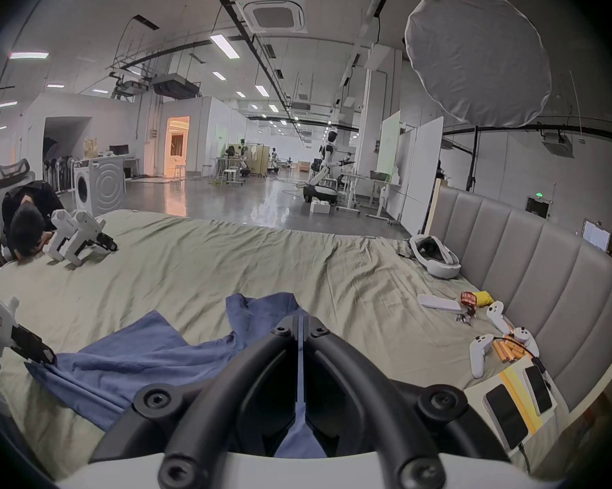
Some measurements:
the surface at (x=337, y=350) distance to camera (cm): 7.5
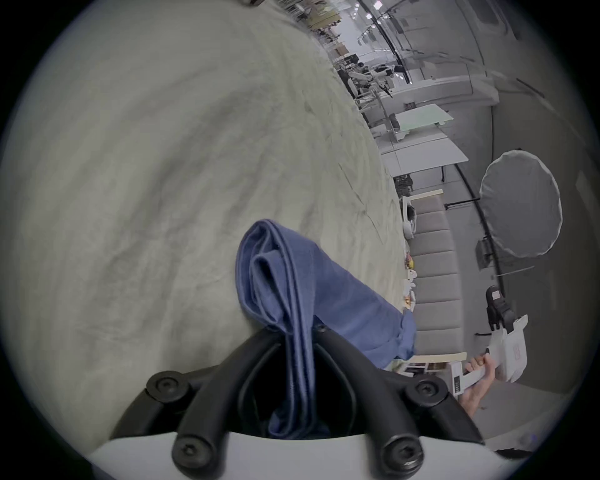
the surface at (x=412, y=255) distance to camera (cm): 100.2
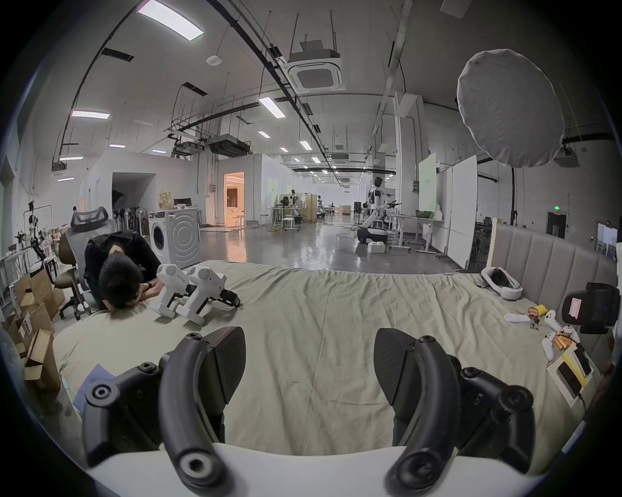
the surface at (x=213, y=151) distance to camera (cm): 573.3
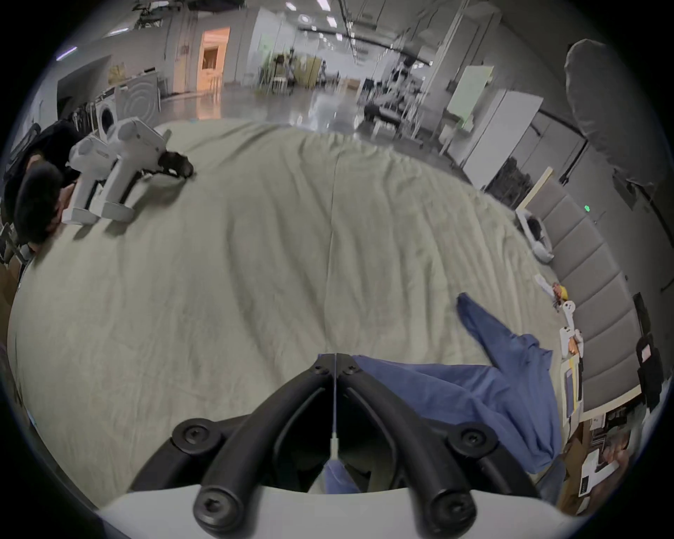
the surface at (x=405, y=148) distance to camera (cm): 251.1
